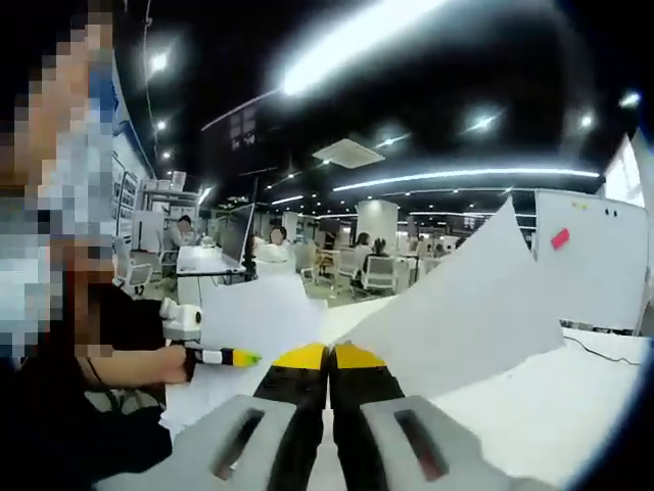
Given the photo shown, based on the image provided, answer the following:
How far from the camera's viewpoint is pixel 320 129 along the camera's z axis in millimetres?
2976

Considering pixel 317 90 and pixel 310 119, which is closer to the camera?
pixel 317 90

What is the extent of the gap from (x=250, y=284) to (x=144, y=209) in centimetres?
496.0

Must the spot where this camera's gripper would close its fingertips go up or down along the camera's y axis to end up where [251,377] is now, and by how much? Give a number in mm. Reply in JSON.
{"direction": "down", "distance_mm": 181}

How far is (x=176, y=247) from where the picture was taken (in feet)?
9.254

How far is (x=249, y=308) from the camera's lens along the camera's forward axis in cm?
35.9

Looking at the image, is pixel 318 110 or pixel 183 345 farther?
pixel 318 110

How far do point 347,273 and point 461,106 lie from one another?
11.010 feet

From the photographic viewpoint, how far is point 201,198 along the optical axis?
13.452 ft

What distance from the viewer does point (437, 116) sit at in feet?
7.163

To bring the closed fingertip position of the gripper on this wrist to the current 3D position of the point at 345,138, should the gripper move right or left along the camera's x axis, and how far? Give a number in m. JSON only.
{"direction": "right", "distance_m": 0.251}

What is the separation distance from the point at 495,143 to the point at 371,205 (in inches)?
124.03

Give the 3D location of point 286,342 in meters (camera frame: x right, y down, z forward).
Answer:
(-0.071, 0.161, 0.341)

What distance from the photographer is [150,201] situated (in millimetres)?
3575

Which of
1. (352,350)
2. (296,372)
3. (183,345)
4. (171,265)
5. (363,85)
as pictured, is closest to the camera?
(296,372)

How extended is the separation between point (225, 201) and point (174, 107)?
8.832 ft

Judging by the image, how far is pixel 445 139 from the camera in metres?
2.672

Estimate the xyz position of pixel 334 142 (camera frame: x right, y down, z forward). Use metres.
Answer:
(0.104, -1.592, 2.965)

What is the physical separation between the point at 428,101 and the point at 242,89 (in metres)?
2.308

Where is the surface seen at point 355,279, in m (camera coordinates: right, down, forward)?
(0.484, 0.555, 3.773)

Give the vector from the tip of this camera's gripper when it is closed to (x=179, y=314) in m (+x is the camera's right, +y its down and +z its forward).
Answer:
(-0.268, 0.059, 0.167)

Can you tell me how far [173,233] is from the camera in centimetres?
283.8

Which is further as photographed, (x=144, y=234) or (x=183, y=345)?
(x=144, y=234)

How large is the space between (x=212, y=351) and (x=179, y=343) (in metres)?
0.068

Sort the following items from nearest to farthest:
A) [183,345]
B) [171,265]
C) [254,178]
[183,345]
[254,178]
[171,265]

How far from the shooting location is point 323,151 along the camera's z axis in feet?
10.804

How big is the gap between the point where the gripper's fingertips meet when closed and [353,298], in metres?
3.681
